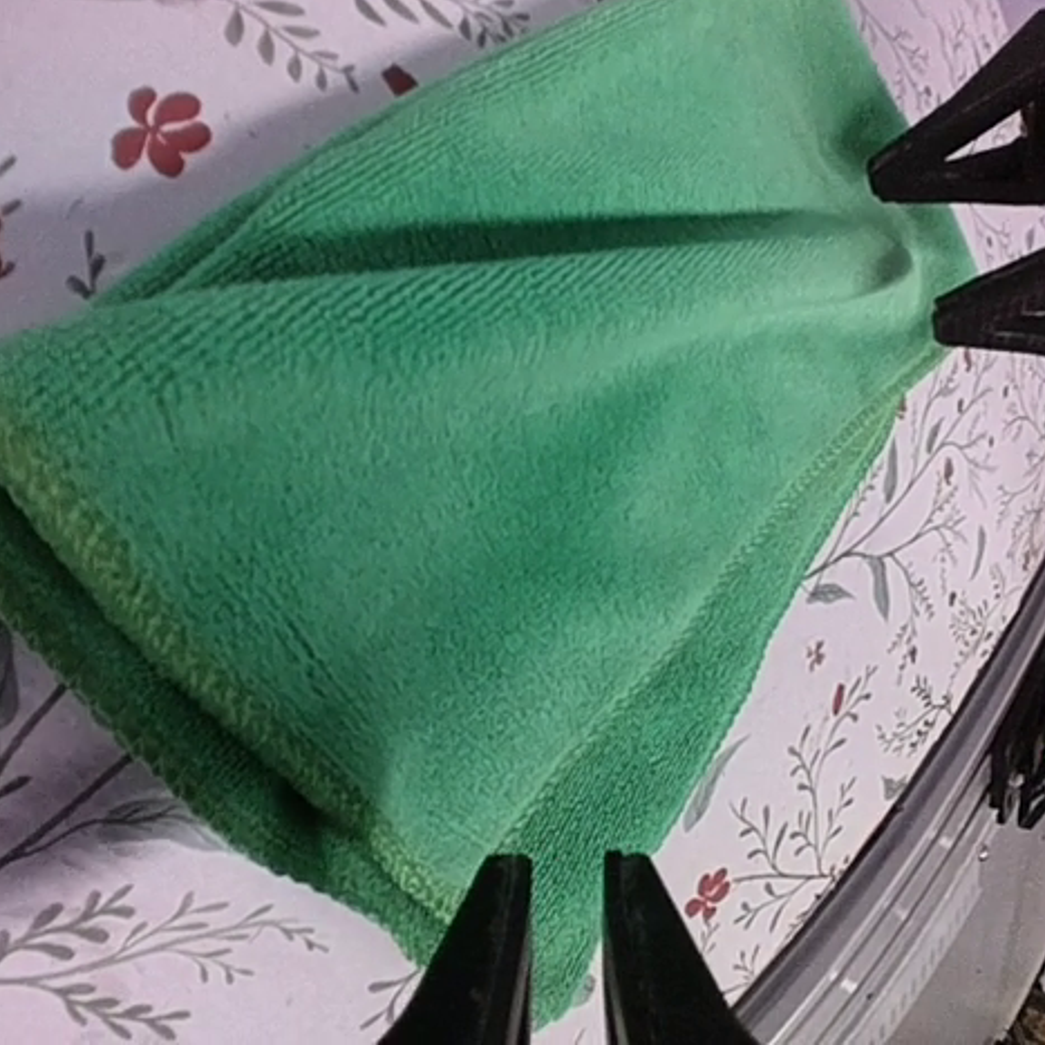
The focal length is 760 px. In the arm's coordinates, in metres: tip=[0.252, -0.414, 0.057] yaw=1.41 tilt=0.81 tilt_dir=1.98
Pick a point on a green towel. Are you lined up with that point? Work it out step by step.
Green towel: at (417, 506)
Spot straight below the gripper: (436, 804)
Gap right in the image ≈ -0.002 m
Gap up in the image ≈ 0.049 m
Image right, in the arm's axes = (cos(yaw), sin(yaw)) = (cos(1.41), sin(1.41)) = (0.160, 0.987)
Image up, in the arm's axes = (-sin(yaw), cos(yaw)) = (-0.987, 0.160)
Move = gap right × image right + gap up × image up = -0.002 × (0.160, 0.987) + 0.049 × (-0.987, 0.160) = (-0.049, 0.006) m
Target = tip + move = (0.252, -0.414) + (-0.049, 0.006) = (0.203, -0.408) m
Distance to move = √((-0.049)² + 0.006²) = 0.049 m
Lined up (within 0.02 m)? 0.049 ≥ 0.02, so no
